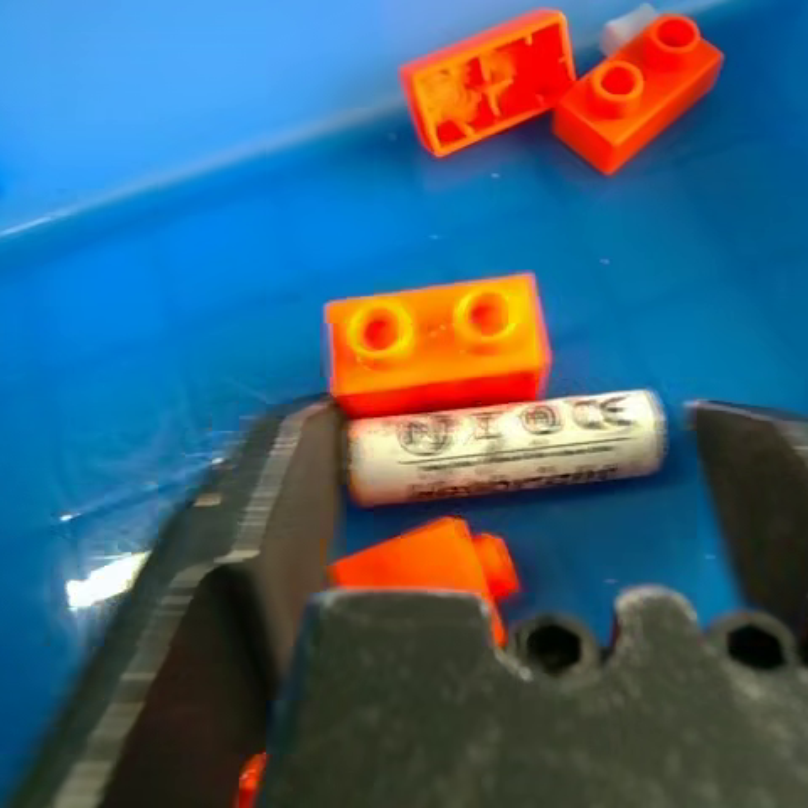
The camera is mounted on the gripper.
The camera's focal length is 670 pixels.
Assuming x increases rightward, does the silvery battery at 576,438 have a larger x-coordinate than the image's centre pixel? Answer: Yes.
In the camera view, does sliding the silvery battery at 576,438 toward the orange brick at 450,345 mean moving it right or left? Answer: Left.
